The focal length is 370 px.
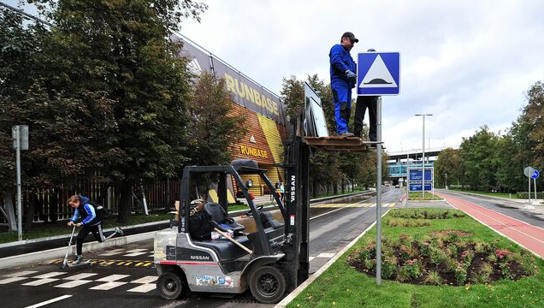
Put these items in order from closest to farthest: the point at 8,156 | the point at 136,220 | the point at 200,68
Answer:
the point at 8,156, the point at 136,220, the point at 200,68

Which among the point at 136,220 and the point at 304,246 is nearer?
the point at 304,246

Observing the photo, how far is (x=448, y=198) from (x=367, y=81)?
40085 mm

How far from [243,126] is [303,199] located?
17723 mm

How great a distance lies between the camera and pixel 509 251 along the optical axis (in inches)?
300

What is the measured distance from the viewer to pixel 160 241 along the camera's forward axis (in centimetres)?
627

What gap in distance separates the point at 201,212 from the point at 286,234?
4.97 feet

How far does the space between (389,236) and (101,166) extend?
10.6m

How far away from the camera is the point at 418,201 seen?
111 ft

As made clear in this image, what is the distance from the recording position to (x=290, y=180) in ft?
20.6

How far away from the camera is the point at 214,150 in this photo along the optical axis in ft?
68.1

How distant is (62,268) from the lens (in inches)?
347

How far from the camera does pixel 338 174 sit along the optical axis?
4630 centimetres

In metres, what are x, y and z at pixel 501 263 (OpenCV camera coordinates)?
(4.13, 1.96, 6.66)

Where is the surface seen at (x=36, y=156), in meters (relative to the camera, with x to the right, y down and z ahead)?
(-7.66, 0.10, 12.11)

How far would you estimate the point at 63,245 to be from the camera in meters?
11.3

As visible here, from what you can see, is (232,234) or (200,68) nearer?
(232,234)

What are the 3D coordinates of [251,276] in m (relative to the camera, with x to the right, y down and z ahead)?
(-0.32, 1.95, 5.88)

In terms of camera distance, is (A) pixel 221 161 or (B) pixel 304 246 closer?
(B) pixel 304 246

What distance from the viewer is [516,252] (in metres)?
7.45

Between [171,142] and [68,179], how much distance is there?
15.9ft

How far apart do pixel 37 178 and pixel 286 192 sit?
32.2ft

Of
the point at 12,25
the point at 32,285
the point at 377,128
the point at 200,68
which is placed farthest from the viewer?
the point at 200,68
